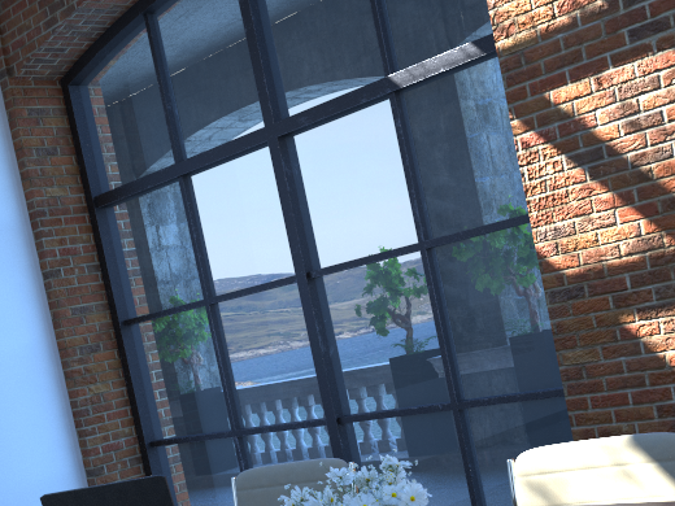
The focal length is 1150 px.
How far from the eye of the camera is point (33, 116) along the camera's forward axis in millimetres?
7558

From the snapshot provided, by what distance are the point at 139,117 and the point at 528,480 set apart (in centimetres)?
474

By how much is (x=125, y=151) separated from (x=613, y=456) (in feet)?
16.4

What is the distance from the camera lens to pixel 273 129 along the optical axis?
21.4 ft

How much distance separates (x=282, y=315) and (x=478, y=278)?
141 cm

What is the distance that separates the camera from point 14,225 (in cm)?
740

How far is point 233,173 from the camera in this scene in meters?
6.86

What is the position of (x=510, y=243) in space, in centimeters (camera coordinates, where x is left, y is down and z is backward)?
(-83, -4, -561)

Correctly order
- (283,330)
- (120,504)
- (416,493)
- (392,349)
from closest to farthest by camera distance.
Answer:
1. (416,493)
2. (120,504)
3. (392,349)
4. (283,330)

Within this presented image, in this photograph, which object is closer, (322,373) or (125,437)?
(322,373)

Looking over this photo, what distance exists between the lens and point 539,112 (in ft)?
16.0

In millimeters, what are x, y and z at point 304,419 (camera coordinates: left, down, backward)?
(192, 971, -6657)

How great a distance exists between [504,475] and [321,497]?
3.71 meters

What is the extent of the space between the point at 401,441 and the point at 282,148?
1.76m

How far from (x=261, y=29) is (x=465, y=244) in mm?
1780

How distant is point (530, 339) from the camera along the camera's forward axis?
5.58 metres

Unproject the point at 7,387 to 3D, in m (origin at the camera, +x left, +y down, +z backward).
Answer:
(2.08, 0.84, -7.11)

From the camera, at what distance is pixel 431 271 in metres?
5.90

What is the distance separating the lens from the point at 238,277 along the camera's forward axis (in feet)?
22.7

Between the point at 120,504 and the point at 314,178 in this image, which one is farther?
the point at 314,178

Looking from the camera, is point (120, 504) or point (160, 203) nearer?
point (120, 504)

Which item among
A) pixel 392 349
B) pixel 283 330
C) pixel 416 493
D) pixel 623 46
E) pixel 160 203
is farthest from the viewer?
pixel 160 203

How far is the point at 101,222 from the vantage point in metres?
7.68
